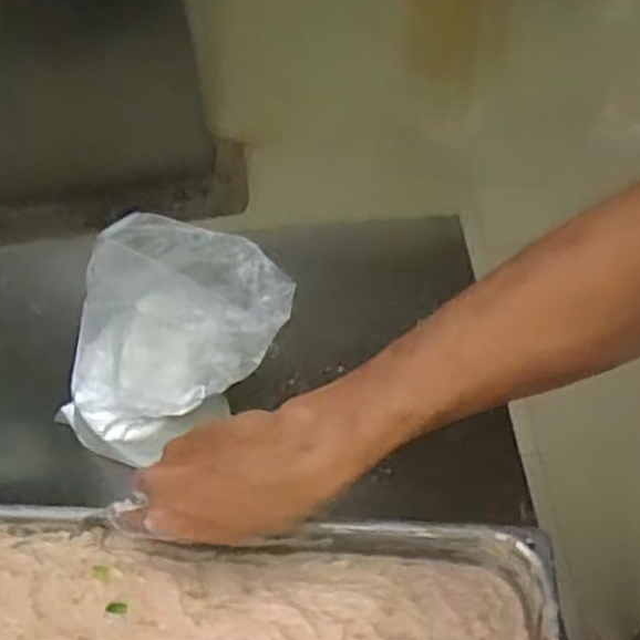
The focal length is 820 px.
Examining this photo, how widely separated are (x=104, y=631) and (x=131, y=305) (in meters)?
0.245

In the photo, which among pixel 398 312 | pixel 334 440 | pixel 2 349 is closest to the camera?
pixel 334 440

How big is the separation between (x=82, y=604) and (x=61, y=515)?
0.269 ft

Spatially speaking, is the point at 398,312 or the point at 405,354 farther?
the point at 398,312

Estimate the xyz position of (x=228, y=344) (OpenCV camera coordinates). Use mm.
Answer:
(-71, 22, 640)

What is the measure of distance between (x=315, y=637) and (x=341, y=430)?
0.182 meters

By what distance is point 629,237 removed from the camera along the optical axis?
16.02 inches

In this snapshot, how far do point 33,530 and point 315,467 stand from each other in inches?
11.88

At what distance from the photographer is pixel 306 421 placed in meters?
0.466

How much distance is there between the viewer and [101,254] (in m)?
0.613

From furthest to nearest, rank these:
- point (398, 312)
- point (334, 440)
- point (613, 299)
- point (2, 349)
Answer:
point (398, 312) > point (2, 349) > point (334, 440) > point (613, 299)

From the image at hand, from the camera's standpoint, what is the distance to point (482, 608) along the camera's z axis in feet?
1.950

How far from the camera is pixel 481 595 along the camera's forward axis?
1.984ft

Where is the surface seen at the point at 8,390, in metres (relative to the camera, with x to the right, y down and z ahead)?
(-0.332, 0.078, 0.874)

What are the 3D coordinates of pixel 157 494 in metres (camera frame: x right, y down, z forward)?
(-0.099, 0.107, 0.488)

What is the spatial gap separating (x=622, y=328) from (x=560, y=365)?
0.036m

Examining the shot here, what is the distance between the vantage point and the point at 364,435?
0.447 meters

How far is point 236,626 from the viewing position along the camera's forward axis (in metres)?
0.551

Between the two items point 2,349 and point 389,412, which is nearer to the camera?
point 389,412

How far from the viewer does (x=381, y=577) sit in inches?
23.34

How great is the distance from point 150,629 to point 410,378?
0.279 meters

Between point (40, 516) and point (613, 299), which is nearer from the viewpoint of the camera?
point (613, 299)

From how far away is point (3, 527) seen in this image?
636 mm
